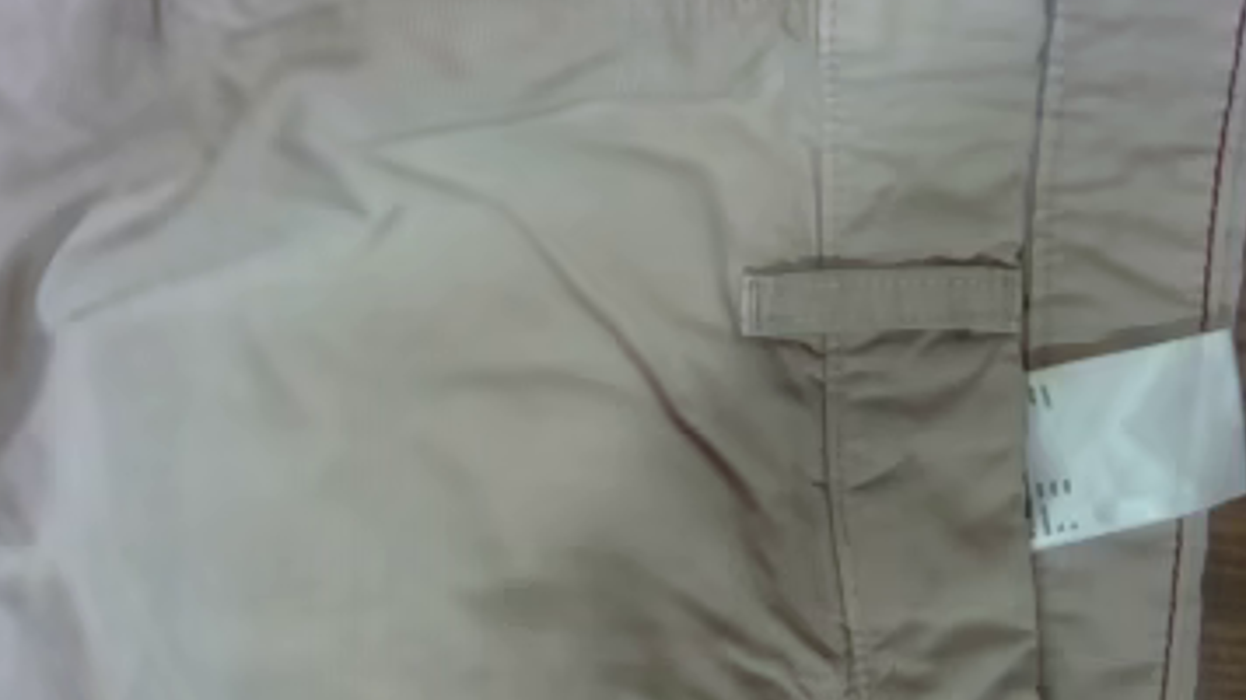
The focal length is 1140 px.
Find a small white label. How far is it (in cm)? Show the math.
Pixel: (1135, 453)
Edge pixels: (1026, 462), (1241, 415)
Span in pixels = sqrt((1241 - 1026)^2 + (462 - 415)^2) = 220 px
True span ≈ 4.3 cm
Depth = focal length * true span / span in pixels = 1140 * 4.3 / 220 = 22.3 cm
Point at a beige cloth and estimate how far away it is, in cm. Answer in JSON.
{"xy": [295, 488], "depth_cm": 28.2}
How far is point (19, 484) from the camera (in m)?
0.301
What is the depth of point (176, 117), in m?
0.261
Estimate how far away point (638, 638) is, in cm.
26.7
